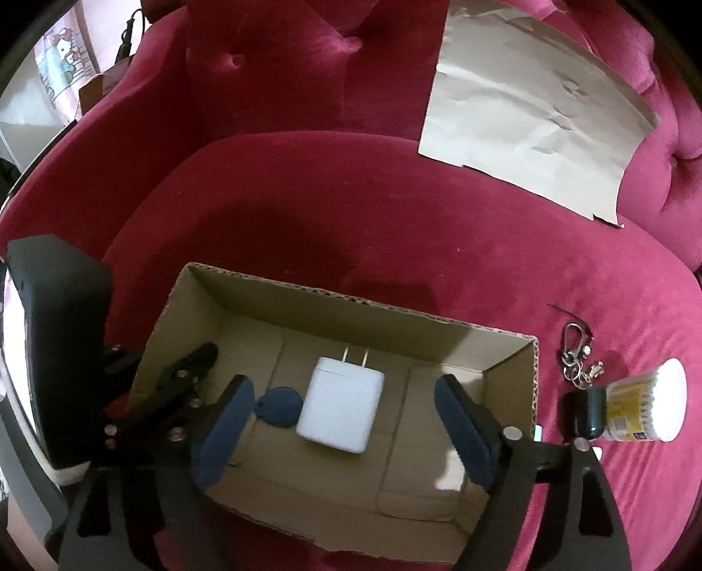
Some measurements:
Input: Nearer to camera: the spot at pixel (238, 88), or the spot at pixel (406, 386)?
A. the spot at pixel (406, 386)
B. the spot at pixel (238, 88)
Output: A
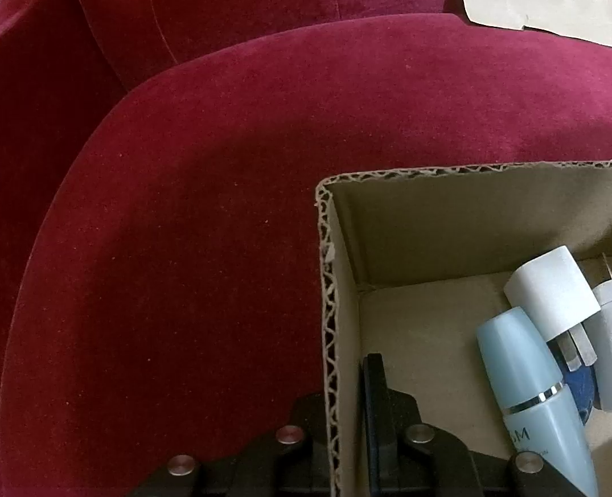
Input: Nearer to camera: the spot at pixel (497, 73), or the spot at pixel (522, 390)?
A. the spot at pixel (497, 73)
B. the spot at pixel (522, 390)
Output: B
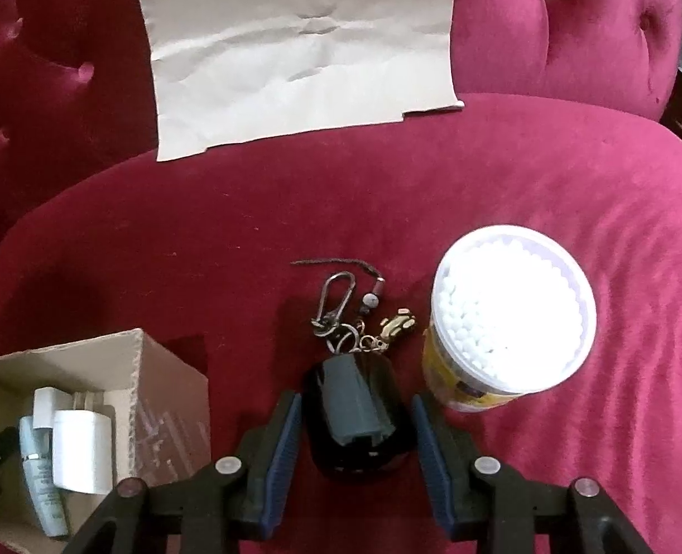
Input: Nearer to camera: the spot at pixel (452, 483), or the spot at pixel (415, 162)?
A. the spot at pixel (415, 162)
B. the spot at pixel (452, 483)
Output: B
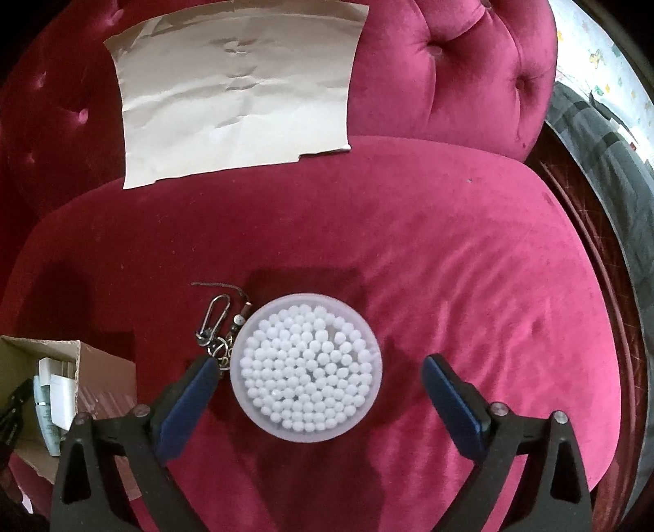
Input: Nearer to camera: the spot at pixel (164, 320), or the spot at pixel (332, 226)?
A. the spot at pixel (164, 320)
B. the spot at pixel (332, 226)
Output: A
